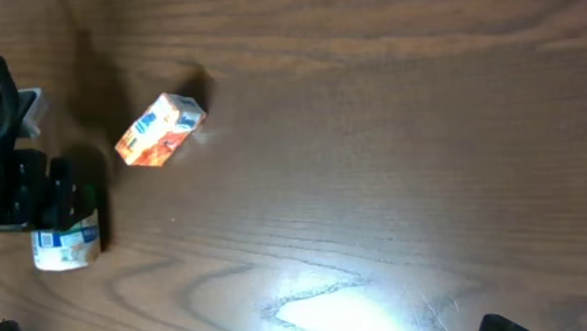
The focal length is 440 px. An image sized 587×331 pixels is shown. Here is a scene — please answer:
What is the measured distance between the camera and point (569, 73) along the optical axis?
34.3cm

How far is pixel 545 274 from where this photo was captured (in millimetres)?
352

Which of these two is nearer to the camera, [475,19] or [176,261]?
[475,19]

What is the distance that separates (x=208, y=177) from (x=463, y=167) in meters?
0.225

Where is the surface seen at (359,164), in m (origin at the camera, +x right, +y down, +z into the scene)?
(0.055, 0.000, 0.387)

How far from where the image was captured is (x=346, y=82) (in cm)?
38.7

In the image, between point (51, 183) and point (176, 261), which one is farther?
point (176, 261)

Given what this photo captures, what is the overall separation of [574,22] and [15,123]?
43.3cm

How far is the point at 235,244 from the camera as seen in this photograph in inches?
16.67

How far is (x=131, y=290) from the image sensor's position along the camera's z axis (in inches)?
18.18

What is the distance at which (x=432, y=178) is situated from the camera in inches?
14.64

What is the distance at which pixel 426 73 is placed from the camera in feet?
1.212

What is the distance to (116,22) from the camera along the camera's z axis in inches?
17.65

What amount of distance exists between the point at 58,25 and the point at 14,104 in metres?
0.165

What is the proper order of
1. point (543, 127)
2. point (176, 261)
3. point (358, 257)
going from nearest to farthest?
1. point (543, 127)
2. point (358, 257)
3. point (176, 261)

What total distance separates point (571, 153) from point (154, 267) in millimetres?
381

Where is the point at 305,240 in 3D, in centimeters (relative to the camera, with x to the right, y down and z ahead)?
(0.9, 6.8, 40.4)

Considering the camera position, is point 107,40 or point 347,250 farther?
point 107,40

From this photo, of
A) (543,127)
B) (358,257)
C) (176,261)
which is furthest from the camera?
(176,261)

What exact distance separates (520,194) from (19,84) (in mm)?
524

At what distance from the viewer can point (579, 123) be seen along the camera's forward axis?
343 millimetres

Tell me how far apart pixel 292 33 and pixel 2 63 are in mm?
234

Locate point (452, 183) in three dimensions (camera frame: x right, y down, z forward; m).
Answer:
(0.125, 0.015, 0.368)
